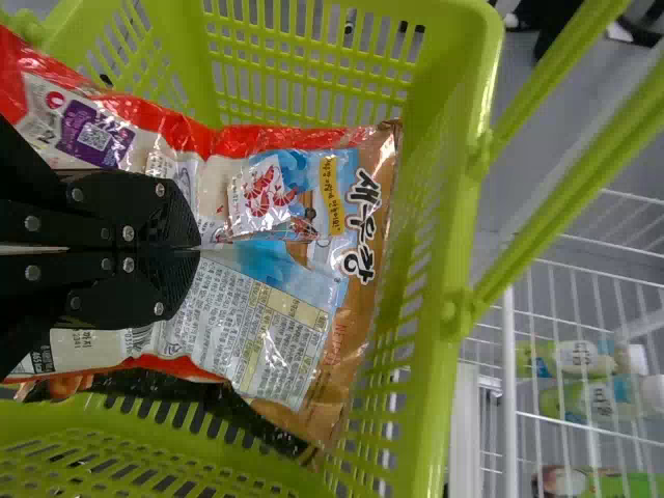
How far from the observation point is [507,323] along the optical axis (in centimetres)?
41.6

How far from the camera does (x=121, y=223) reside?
0.419 ft

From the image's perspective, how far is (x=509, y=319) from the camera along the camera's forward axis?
41.7 centimetres

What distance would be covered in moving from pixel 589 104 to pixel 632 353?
5.214 ft

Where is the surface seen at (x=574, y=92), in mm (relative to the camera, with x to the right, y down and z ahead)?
(1051, -683, 1792)

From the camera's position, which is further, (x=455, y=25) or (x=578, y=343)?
(x=578, y=343)

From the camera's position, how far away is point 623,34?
206.4cm

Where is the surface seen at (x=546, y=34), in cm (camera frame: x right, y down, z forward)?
(93.4, -94.7, 180.4)

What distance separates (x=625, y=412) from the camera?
51.4 centimetres

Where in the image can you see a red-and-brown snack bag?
(301, 301)

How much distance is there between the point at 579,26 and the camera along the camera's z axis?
0.141 metres

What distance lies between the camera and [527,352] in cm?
63.9

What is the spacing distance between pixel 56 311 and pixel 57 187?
0.033m

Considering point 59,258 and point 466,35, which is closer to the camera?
point 59,258

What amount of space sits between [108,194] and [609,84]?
2275 mm

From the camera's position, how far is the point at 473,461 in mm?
653

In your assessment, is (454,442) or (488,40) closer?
(488,40)

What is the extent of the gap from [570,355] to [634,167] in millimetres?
1368
